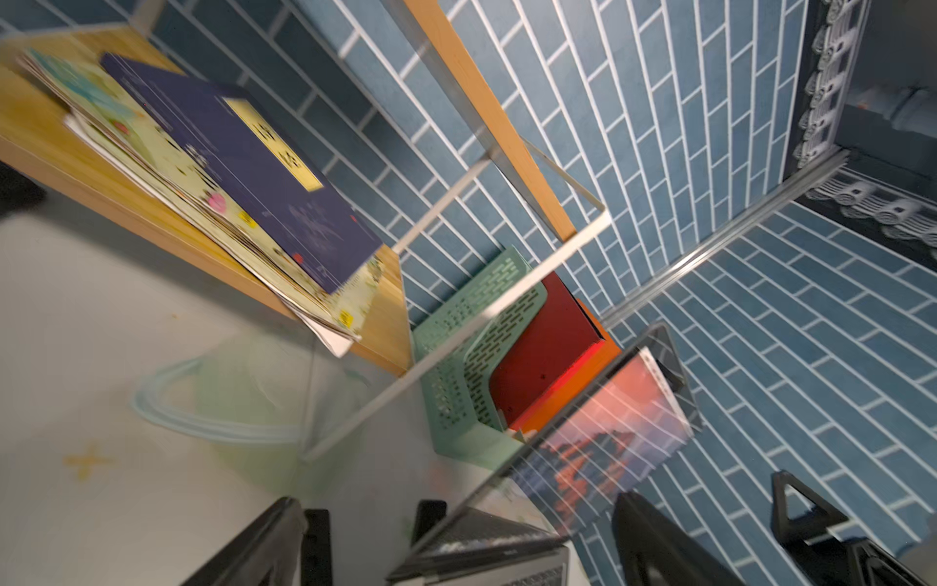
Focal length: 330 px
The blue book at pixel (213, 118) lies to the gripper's left.
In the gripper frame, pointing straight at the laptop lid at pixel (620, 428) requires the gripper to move down.
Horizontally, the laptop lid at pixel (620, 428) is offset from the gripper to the right.
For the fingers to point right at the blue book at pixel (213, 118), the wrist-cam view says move up.
